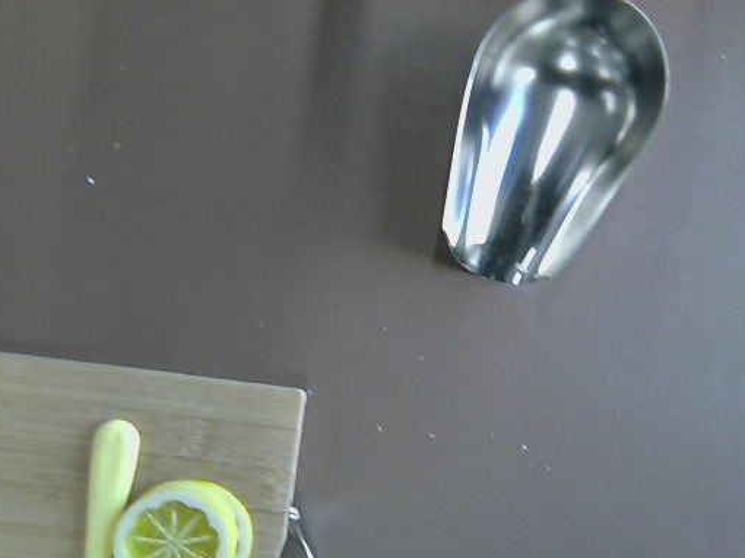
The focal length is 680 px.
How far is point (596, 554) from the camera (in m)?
0.373
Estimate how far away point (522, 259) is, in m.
0.357
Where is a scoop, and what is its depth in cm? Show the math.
Pixel: (566, 95)
Edges: (460, 115), (633, 158)
Span in the image = √((633 − 460)² + (158 − 115)²) = 178 px
Physical span ≈ 9.3 cm
Depth = focal length × physical span ÷ span in the image = 680 × 9.3 ÷ 178 = 35.5 cm
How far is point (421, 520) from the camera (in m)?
0.368
